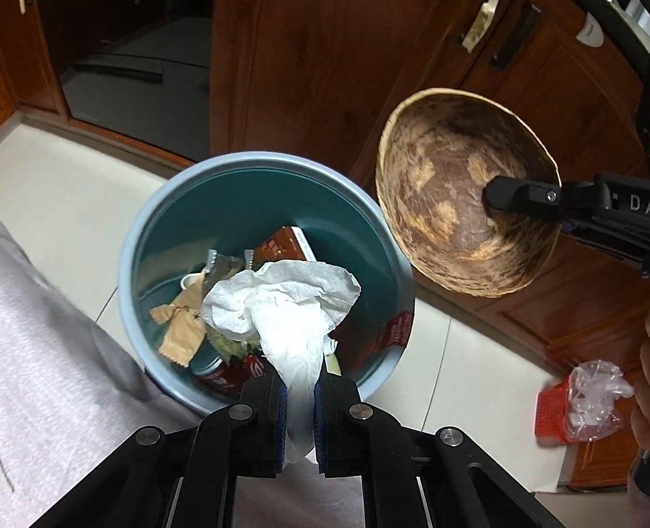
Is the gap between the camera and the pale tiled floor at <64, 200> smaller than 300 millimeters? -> no
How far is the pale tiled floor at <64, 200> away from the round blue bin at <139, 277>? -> That's roughly 774 millimeters.
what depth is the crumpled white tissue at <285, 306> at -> I'd say 116 millimeters.
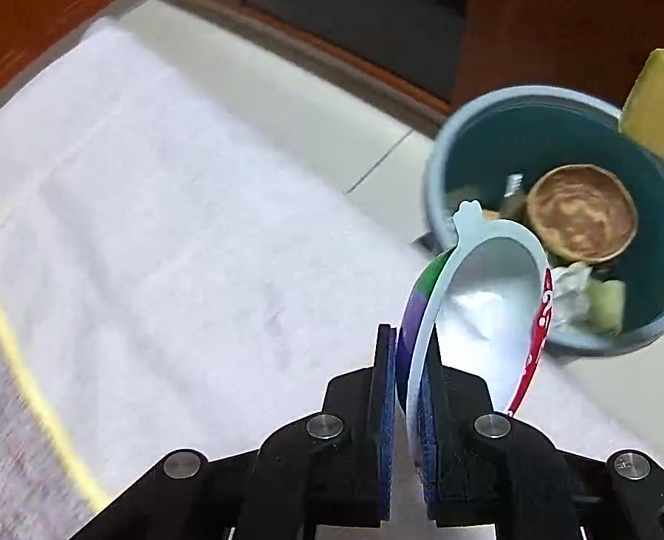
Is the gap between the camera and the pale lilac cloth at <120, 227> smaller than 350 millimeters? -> yes
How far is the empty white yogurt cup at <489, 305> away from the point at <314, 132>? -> That's roughly 836 millimeters.
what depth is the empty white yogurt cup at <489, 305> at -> I'd say 124 millimeters.
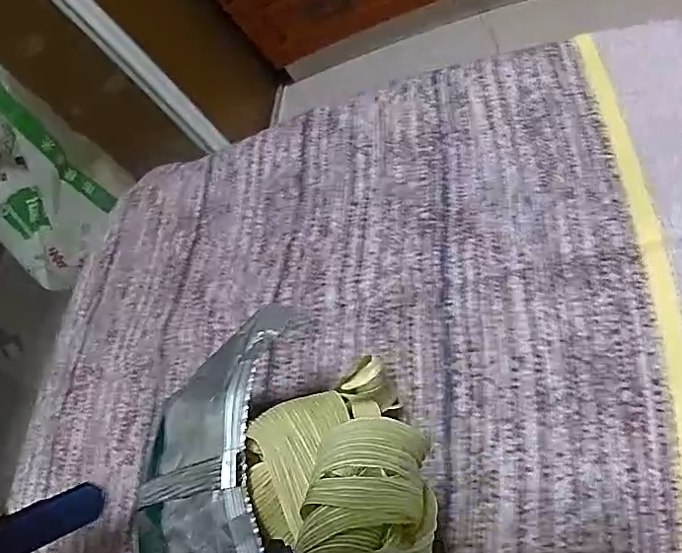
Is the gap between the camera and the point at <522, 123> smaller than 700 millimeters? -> yes
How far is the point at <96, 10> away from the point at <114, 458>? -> That's roughly 862 millimeters.
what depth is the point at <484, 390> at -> I'd say 218 millimeters.
